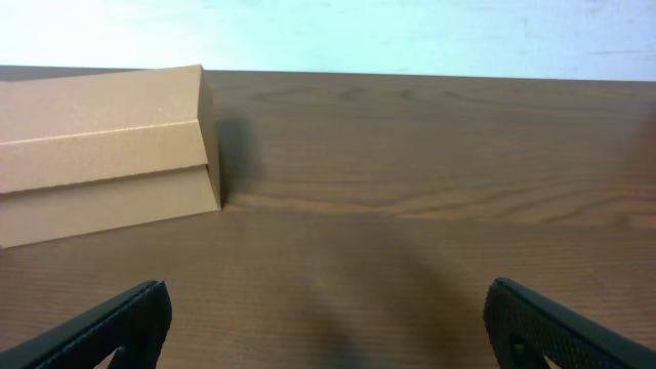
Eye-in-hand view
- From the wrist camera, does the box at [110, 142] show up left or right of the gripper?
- Left.
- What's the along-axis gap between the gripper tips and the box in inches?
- 6.7 in.
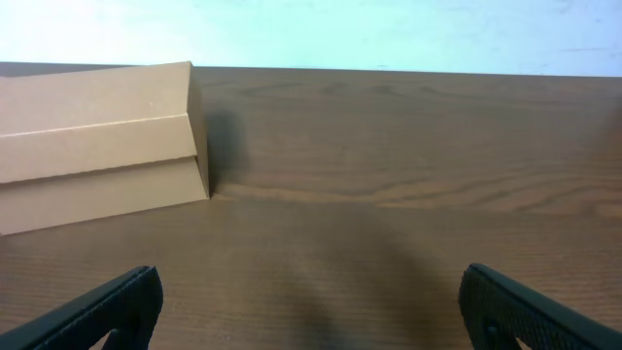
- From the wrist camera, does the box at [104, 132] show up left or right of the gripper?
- Left.
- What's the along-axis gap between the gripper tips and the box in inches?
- 6.7 in.
